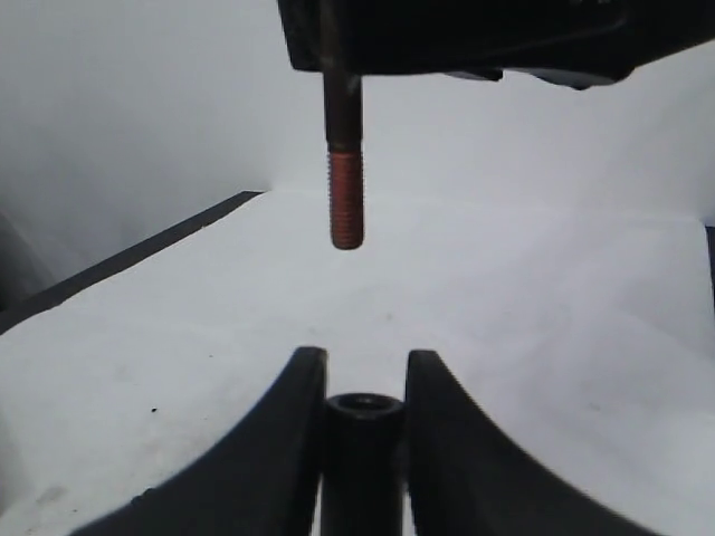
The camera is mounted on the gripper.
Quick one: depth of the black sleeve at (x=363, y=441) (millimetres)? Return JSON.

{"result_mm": 106}

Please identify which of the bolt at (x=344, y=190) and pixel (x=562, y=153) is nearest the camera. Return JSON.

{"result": "bolt at (x=344, y=190)"}

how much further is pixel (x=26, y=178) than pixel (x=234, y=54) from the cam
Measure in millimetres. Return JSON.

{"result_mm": 322}

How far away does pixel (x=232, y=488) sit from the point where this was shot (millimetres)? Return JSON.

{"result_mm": 68}

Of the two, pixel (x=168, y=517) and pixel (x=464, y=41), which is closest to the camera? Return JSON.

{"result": "pixel (x=168, y=517)"}

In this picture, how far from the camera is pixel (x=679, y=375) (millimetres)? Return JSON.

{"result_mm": 389}

